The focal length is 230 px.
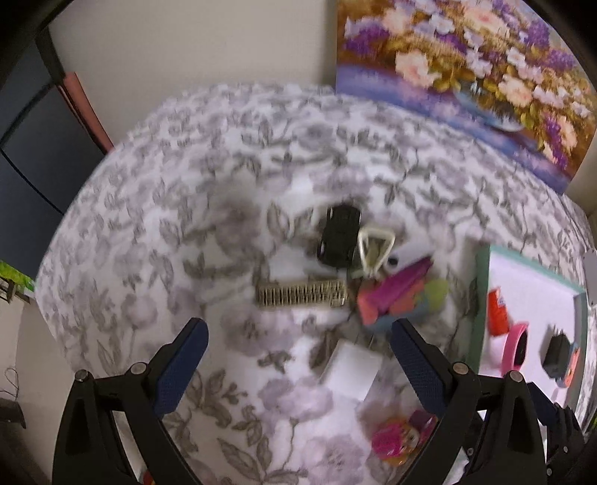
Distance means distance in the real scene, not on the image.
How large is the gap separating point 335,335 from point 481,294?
16.1 centimetres

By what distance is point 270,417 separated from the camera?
170 millimetres

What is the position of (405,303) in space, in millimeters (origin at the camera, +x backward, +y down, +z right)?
(-185, 42, 95)

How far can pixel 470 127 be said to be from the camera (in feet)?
0.960

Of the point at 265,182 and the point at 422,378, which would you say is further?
the point at 265,182

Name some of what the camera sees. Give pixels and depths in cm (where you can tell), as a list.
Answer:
- white carabiner (374, 249): 18.7 cm
- orange tube (498, 312)
- black toy car (338, 236): 21.2 cm
- pink figure toy (401, 438): 12.5 cm
- flower painting (466, 67)
- metal watch band (302, 294)

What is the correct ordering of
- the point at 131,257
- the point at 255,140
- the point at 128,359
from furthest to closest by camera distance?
the point at 255,140, the point at 131,257, the point at 128,359

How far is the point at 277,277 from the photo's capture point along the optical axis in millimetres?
226

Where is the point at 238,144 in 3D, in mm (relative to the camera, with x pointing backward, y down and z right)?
(-321, -174, -92)

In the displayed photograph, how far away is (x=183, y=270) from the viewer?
237mm

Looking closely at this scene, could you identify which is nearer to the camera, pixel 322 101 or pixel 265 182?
pixel 265 182

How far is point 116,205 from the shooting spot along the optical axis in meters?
0.303

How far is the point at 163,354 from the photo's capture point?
75 millimetres

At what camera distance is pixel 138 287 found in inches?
9.20

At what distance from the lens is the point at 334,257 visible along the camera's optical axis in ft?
0.675

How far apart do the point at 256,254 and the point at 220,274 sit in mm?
44

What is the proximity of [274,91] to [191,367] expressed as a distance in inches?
19.94

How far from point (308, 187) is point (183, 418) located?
0.975ft
